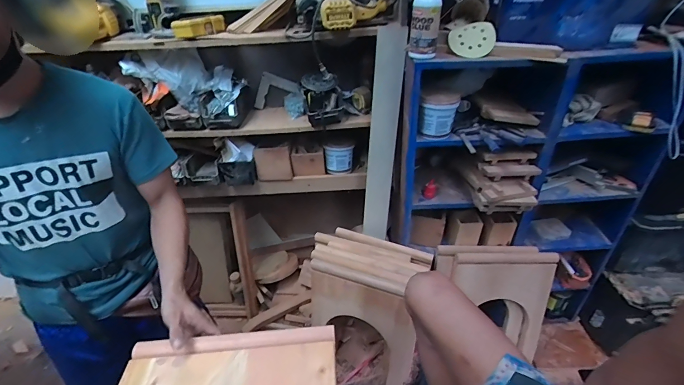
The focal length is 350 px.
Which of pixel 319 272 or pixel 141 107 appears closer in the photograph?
pixel 141 107

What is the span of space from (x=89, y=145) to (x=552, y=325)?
5.932 ft

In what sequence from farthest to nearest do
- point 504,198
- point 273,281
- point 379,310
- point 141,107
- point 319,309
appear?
point 273,281
point 319,309
point 379,310
point 504,198
point 141,107

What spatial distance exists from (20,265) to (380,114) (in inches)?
38.93

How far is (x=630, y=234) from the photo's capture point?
4.018ft

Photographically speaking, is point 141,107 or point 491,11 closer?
point 141,107

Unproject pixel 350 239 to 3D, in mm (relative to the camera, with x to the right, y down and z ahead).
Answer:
(30, 177, 1304)

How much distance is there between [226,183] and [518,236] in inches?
44.15

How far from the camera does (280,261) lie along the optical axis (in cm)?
174.3

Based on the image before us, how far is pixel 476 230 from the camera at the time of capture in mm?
1263

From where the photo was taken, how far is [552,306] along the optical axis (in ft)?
5.007

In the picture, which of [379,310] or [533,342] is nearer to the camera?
[379,310]

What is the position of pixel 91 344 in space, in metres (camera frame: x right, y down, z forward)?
(-0.614, 0.373, 0.855)

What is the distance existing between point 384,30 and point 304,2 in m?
0.237

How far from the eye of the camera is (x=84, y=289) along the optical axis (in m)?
0.770

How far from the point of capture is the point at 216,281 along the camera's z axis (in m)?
1.669

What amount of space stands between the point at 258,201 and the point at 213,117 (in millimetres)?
585

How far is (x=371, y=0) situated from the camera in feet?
3.245

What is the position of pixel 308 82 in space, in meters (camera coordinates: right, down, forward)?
(-0.112, -0.371, 1.178)

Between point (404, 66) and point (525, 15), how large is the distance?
32.9 centimetres

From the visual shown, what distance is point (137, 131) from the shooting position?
2.376 ft

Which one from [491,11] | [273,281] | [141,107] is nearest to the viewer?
[141,107]

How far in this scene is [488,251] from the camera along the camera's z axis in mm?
1259
